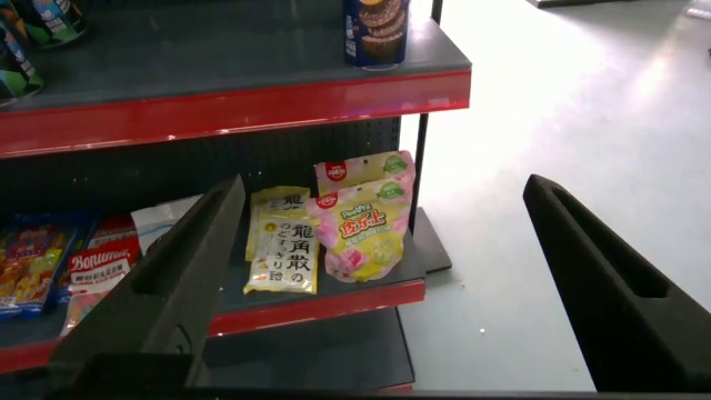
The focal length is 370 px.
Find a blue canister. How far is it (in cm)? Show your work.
Pixel: (376, 17)
Edges: (346, 33), (407, 33)
Size in the image = 407 − 346 = 61 px
Physical size ≈ 6.3 cm
Distance = focal length × physical size ÷ size in the image = 370 × 6.3 ÷ 61 = 38.2 cm
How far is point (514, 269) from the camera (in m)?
1.411
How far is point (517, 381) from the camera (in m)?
1.134
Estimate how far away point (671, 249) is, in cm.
148.3
